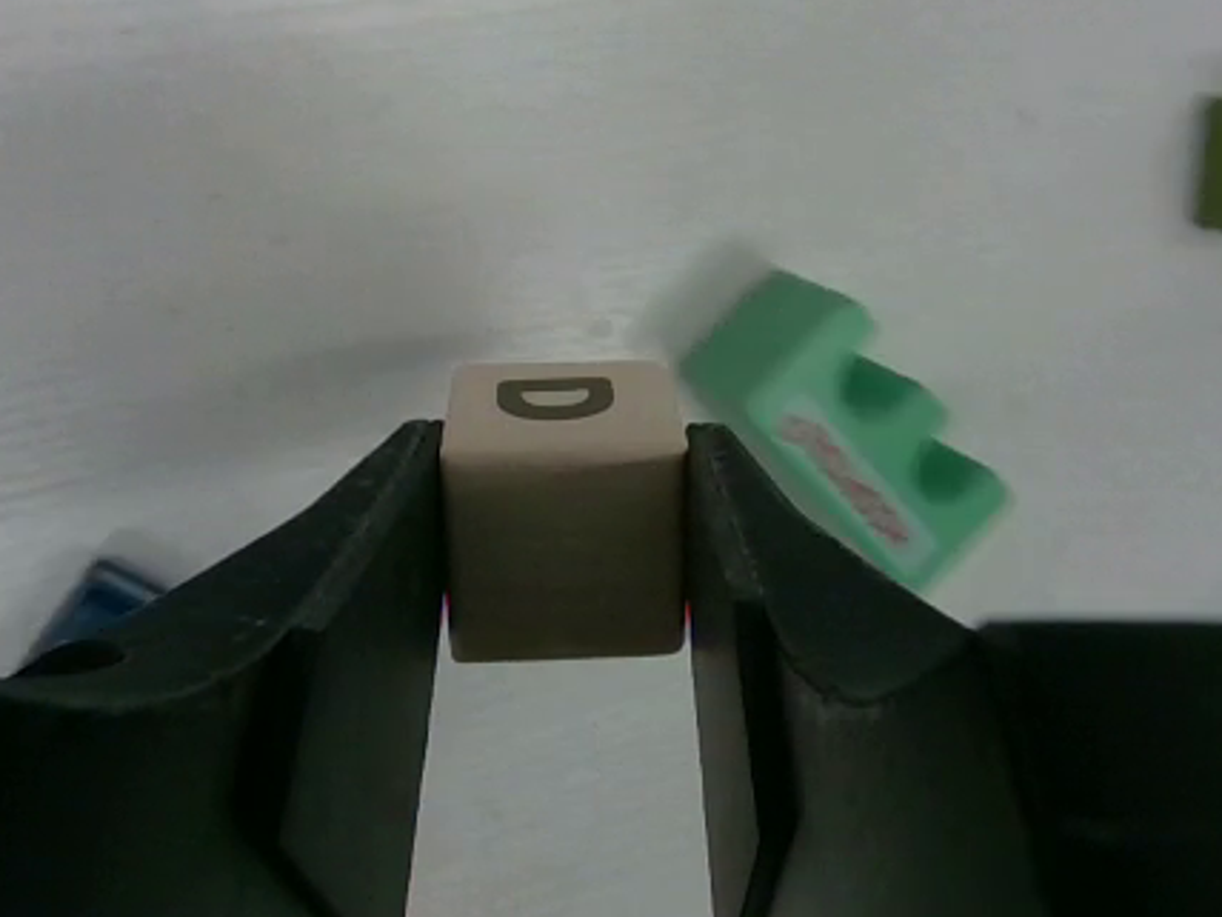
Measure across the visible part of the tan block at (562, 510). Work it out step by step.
Physical size ≈ 3.8 cm
Endpoints: (560, 365), (566, 656)
Size in pixels = √((566 − 560)² + (656 − 365)²) = 291 px
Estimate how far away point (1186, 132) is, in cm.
28.3
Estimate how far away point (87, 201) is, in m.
0.20
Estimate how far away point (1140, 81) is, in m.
0.27
